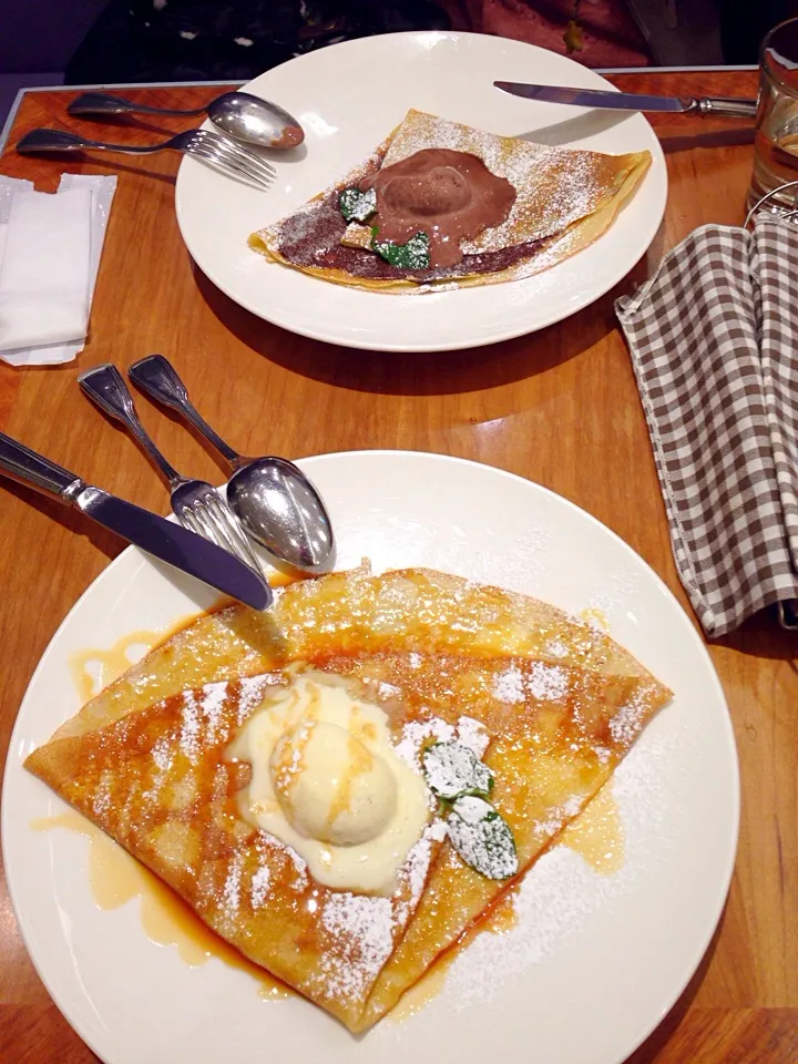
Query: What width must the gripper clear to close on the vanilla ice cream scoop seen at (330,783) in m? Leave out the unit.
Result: 0.062
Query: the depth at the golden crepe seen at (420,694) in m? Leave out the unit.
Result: 0.475
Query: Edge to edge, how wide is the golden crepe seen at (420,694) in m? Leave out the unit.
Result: 0.232
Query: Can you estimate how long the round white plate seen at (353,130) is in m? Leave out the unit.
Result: 0.262
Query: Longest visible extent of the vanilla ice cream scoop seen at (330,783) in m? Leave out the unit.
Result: 0.090
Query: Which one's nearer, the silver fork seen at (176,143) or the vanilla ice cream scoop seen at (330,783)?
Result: vanilla ice cream scoop
